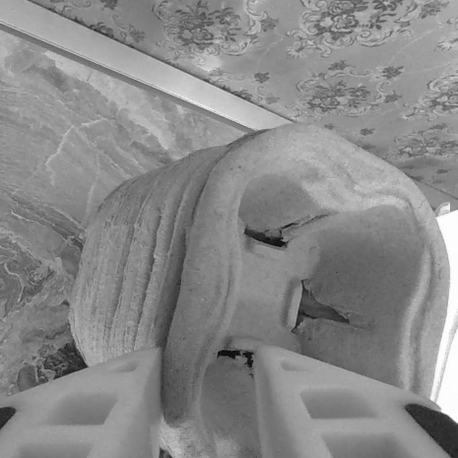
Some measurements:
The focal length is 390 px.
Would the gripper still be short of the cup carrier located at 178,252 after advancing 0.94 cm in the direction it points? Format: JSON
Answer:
{"estimate": true}
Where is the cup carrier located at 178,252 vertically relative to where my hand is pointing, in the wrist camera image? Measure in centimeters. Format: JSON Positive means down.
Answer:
{"down_cm": -2.0}
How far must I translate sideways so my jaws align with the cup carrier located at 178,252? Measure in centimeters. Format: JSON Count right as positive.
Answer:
{"right_cm": -0.8}
